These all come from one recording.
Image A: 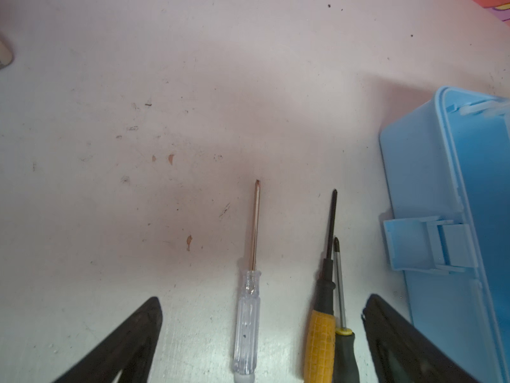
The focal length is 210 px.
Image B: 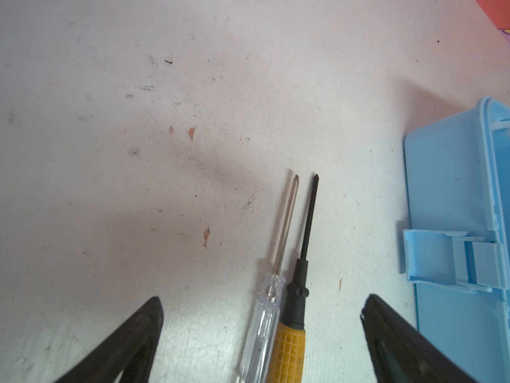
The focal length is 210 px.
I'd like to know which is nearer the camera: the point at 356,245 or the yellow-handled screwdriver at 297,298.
The yellow-handled screwdriver at 297,298.
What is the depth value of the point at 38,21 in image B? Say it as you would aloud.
Five inches.
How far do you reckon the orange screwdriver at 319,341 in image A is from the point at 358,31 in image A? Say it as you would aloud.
Thirteen inches.
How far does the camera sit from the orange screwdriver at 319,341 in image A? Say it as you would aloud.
Seven inches.
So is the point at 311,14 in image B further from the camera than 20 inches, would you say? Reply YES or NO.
NO.
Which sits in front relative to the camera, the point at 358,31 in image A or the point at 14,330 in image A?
The point at 14,330 in image A.
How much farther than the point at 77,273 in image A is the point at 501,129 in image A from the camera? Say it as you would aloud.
Three inches.
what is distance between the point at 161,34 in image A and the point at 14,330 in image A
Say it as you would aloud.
Nine inches.
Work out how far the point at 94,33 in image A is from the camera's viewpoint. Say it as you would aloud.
Seven inches.
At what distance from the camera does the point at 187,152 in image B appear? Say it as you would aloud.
Six inches.
